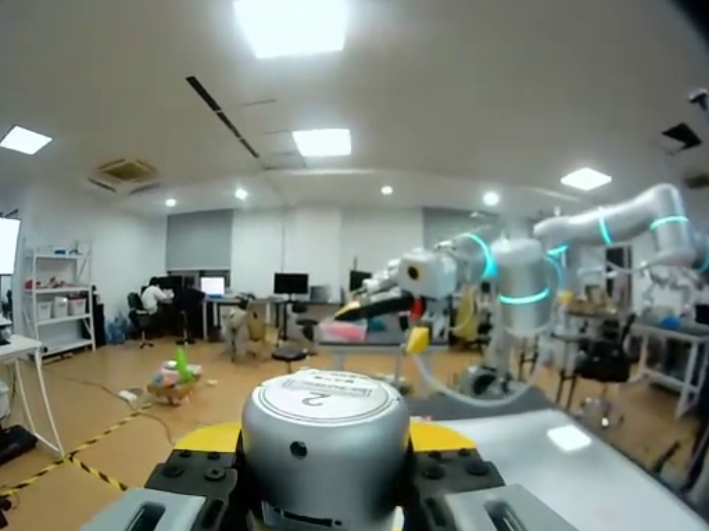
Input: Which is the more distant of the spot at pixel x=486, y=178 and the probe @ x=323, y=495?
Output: The spot at pixel x=486, y=178
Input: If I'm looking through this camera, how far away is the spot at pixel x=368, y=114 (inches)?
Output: Approx. 101 in
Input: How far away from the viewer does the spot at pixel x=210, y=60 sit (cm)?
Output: Approx. 155 cm
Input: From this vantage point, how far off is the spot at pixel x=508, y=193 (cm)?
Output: Approx. 414 cm
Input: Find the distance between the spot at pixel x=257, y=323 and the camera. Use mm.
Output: Approx. 3461 mm
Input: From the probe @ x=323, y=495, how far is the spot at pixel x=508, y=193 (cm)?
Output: Approx. 492 cm
